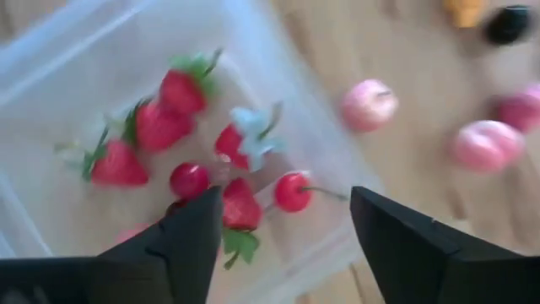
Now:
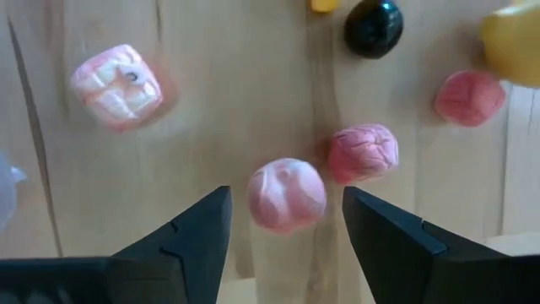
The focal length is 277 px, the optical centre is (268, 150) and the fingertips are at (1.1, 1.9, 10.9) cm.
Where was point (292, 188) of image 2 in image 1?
[494, 135]
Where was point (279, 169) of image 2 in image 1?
[478, 128]
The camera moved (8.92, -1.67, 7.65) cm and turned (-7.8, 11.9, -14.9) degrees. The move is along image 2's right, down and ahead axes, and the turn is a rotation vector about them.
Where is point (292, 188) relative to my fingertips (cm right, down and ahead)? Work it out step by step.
Same point in image 1: (494, 135)
Lens distortion: small
With the camera's turn undone = (494, 135) rotated by (7.8, -11.9, 14.9) degrees = (413, 146)
Disparity in x = 413 - 292 = 121 px
Pixels from centre = 413 - 268 = 145 px
Depth = (focal length · move right - pixels from centre · move ahead) / disparity = (277 · 8.92 - 145 · 7.65) / 121 = (2470.84 - 1109.25) / 121 = 1361.59 / 121 = 11.3 cm
Right of the camera = (x - centre x) · depth / focal length = (292 - 268) · 11.3 / 277 = 1.0 cm
Down from the camera = (y - centre y) · depth / focal length = (188 - 150) · 11.3 / 277 = 1.6 cm
Offset = (right, down, depth) - fingertips = (1.0, 1.6, 11.3) - (1.1, 1.9, 10.9) = (-0.1, -0.3, 0.4) cm
Between the fingers? yes
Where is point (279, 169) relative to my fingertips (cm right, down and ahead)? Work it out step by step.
Same point in image 1: (478, 128)
Lens distortion: small
With the camera's turn undone = (478, 128) rotated by (7.8, -11.9, 14.9) degrees = (404, 137)
Disparity in x = 404 - 279 = 125 px
Pixels from centre = 404 - 268 = 136 px
Depth = (focal length · move right - pixels from centre · move ahead) / disparity = (277 · 8.92 - 136 · 7.65) / 125 = (2470.84 - 1040.4) / 125 = 1430.44 / 125 = 11.4 cm
Right of the camera = (x - centre x) · depth / focal length = (279 - 268) · 11.4 / 277 = 0.5 cm
Down from the camera = (y - centre y) · depth / focal length = (169 - 150) · 11.4 / 277 = 0.8 cm
Offset = (right, down, depth) - fingertips = (0.5, 0.8, 11.4) - (1.1, 1.9, 10.9) = (-0.6, -1.1, 0.5) cm
Between the fingers? maybe
